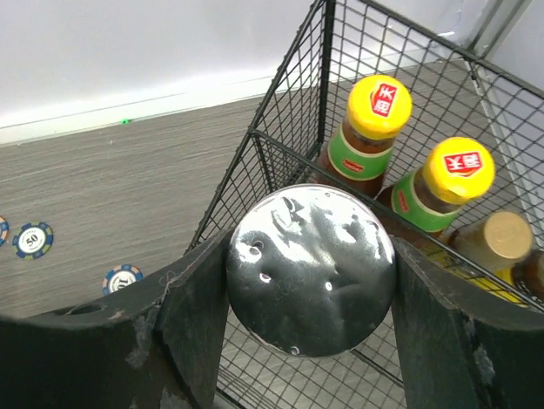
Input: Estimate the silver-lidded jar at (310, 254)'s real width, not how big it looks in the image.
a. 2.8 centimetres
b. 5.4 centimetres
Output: b
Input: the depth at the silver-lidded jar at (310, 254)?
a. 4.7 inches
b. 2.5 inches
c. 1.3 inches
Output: a
